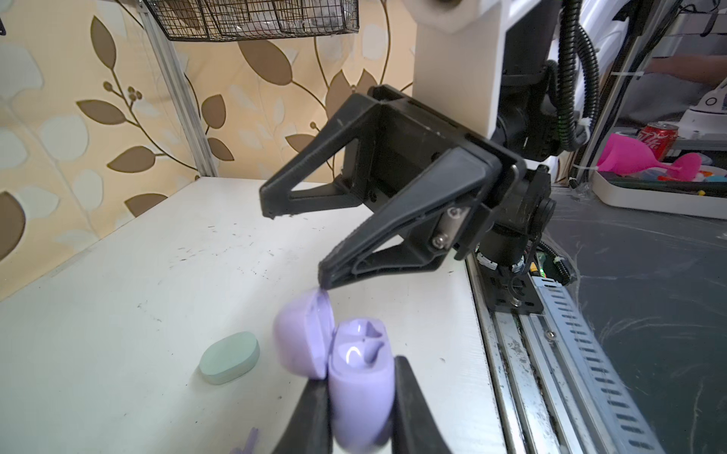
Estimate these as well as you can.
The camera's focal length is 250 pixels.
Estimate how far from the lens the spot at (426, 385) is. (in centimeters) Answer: 27.2
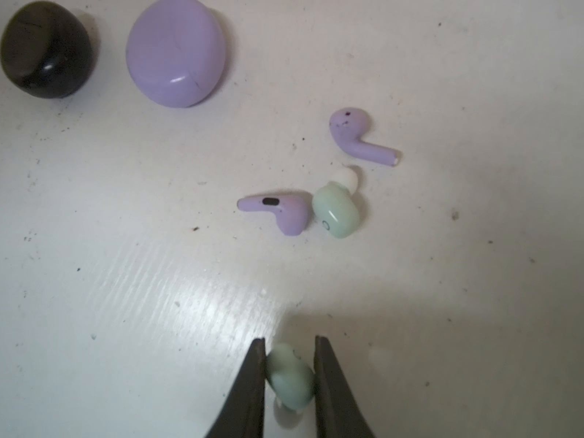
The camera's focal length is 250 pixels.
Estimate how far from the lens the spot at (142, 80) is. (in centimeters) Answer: 11.1
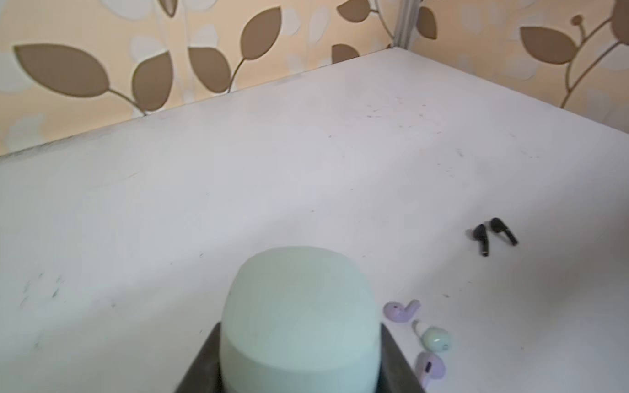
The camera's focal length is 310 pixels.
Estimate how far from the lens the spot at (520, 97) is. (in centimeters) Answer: 60.2
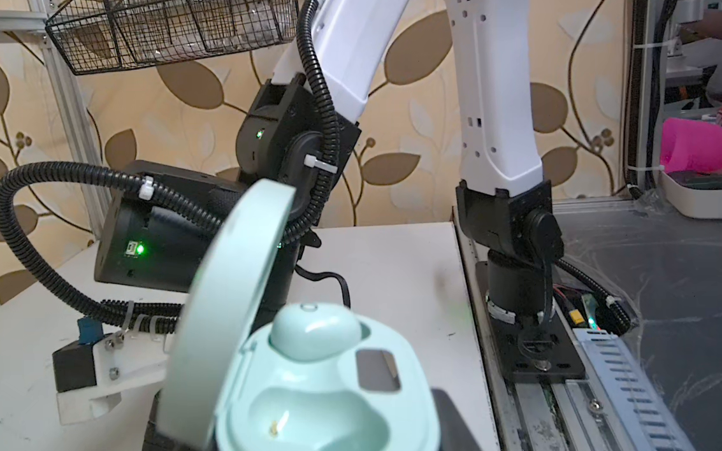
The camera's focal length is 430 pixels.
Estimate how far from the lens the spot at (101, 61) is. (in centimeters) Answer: 73.8
